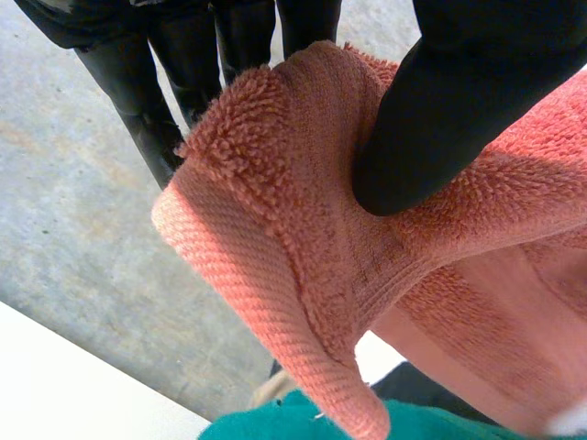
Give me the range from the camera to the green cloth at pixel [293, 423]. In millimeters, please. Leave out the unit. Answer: 342
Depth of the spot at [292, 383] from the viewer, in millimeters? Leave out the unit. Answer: 468
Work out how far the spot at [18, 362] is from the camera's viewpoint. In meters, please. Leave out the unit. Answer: 0.504
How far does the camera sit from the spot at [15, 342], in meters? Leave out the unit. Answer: 0.522
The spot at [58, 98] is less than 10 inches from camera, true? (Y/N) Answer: N.
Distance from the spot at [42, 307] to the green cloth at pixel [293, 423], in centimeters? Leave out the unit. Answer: 46.8
